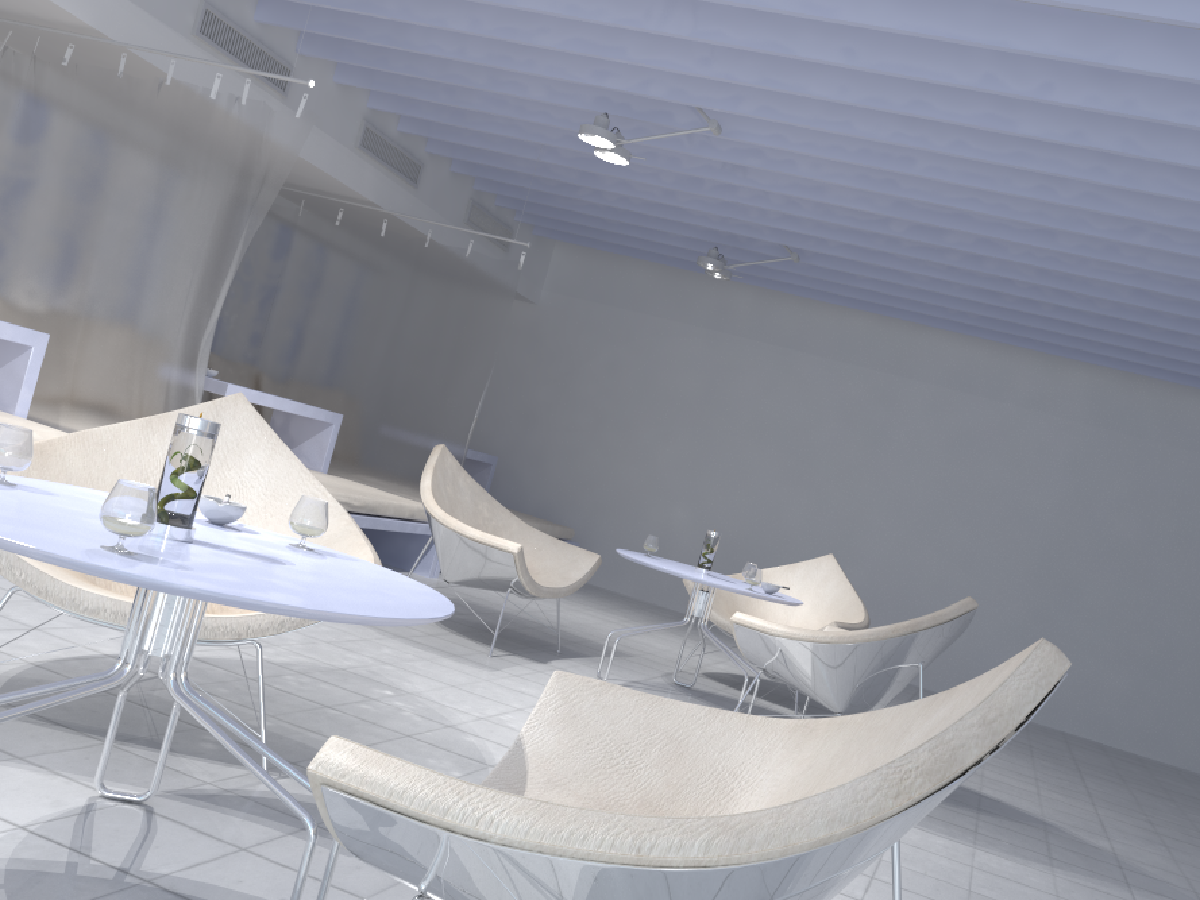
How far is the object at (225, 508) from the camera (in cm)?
212.7
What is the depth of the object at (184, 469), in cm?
182.0
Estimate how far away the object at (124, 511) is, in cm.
156.0
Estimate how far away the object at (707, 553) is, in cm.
510.4
